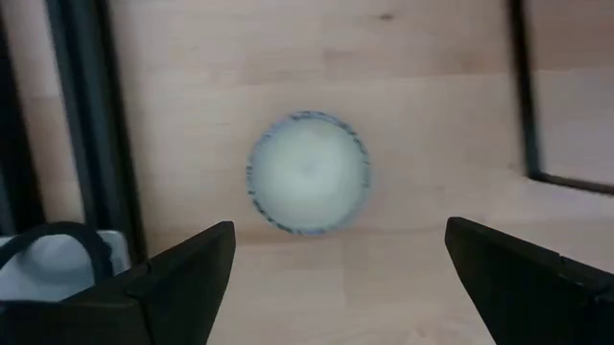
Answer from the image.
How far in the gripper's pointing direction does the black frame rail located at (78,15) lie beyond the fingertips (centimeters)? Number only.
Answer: 7.6
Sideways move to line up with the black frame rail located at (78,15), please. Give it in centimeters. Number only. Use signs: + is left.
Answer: +12.7
